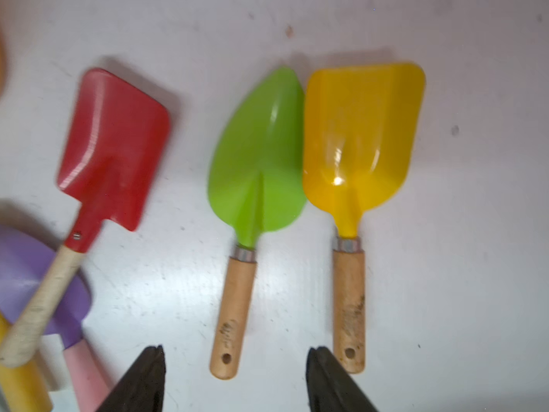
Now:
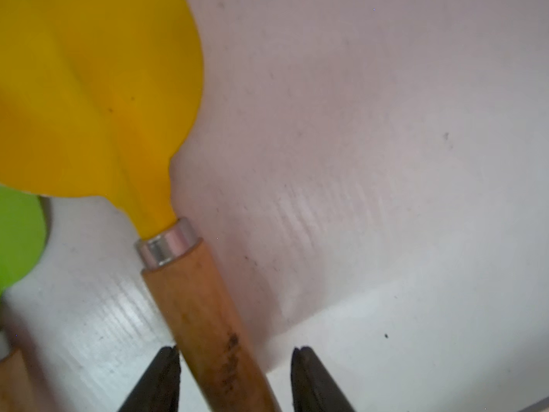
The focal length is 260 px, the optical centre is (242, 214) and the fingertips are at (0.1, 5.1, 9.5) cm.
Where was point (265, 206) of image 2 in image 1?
[386, 250]
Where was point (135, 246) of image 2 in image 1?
[333, 238]
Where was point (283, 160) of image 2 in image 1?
[405, 235]
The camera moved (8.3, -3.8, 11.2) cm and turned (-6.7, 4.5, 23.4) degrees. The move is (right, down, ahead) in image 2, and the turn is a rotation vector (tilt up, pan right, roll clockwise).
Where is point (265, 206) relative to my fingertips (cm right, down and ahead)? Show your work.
Same point in image 1: (386, 250)
Lens distortion: small
Corrected for the turn = (386, 250) rotated by (6.7, -4.5, -23.4) degrees = (358, 166)
Shift in x = 358 - 265 = 93 px
Pixels from centre = 358 - 242 = 116 px
Depth = (focal length * move right - pixels from centre * move ahead) / shift = (260 * 8.3 - 116 * 11.2) / 93 = (2158 - 1299.2) / 93 = 858.8 / 93 = 9.2 cm
Right of the camera = (x - centre x) * depth / focal length = (265 - 242) * 9.2 / 260 = 0.8 cm
Down from the camera = (y - centre y) * depth / focal length = (206 - 214) * 9.2 / 260 = -0.3 cm
Offset = (right, down, depth) - fingertips = (0.8, -0.3, 9.2) - (0.1, 5.1, 9.5) = (0.7, -5.4, -0.3) cm
If I closed now, would that point be between the fingertips? no
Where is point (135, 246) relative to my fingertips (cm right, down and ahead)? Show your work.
Same point in image 1: (333, 238)
Lens distortion: small
Corrected for the turn = (333, 238) rotated by (6.7, -4.5, -23.4) degrees = (307, 175)
Shift in x = 307 - 135 = 172 px
Pixels from centre = 307 - 242 = 65 px
Depth = (focal length * move right - pixels from centre * move ahead) / shift = (260 * 8.3 - 65 * 11.2) / 172 = (2158 - 728) / 172 = 1430 / 172 = 8.3 cm
Right of the camera = (x - centre x) * depth / focal length = (135 - 242) * 8.3 / 260 = -3.4 cm
Down from the camera = (y - centre y) * depth / focal length = (246 - 214) * 8.3 / 260 = 1.0 cm
Offset = (right, down, depth) - fingertips = (-3.4, 1.0, 8.3) - (0.1, 5.1, 9.5) = (-3.5, -4.1, -1.2) cm
If I closed now, would that point be between the fingertips? no
